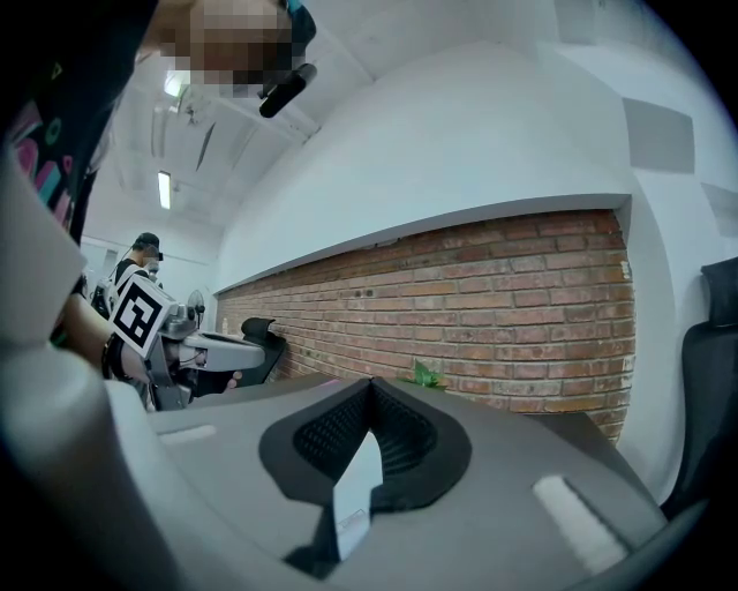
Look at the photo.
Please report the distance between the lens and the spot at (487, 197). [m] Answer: around 0.439 m
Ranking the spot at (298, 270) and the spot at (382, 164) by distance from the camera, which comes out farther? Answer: the spot at (298, 270)
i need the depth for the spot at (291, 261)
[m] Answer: around 1.065 m
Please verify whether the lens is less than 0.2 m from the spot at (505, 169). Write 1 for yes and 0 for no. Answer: 0
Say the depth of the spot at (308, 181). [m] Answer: around 1.118 m
